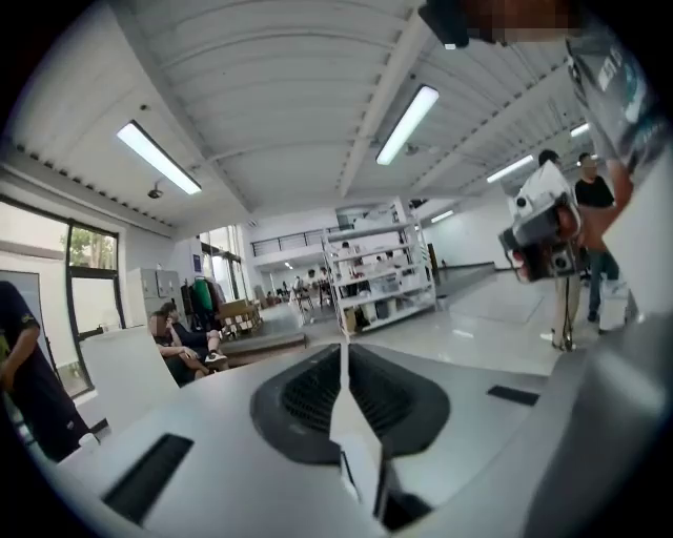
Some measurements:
Estimate the distance between the camera and point <352, 298>. [m] Approximately 2.99m.
What's the straight distance from point <217, 191> over to point <338, 173>? [m] Approximately 2.11m.
depth from camera for point <403, 210>
[m] Approximately 3.48m.
Please estimate how far point <471, 239> lies from point <483, 269>. [m] Approximately 1.16m.
